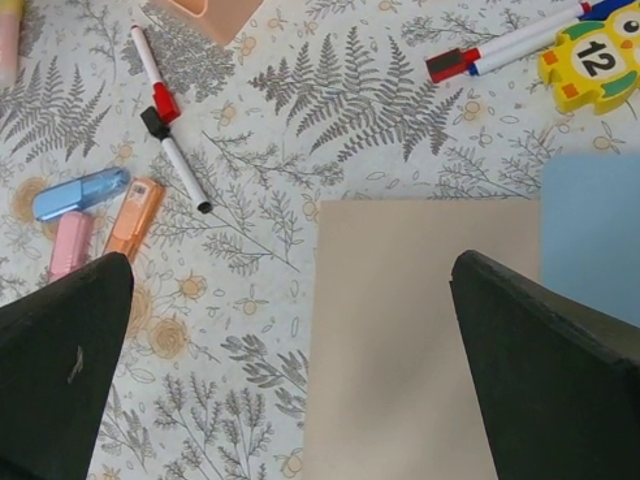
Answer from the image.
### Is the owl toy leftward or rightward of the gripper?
Right for the owl toy.

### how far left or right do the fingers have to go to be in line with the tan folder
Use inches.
Maybe 2.2 in right.

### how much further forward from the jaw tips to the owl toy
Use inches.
Approximately 7.4 in.

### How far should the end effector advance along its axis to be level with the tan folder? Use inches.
Approx. 0.8 in.

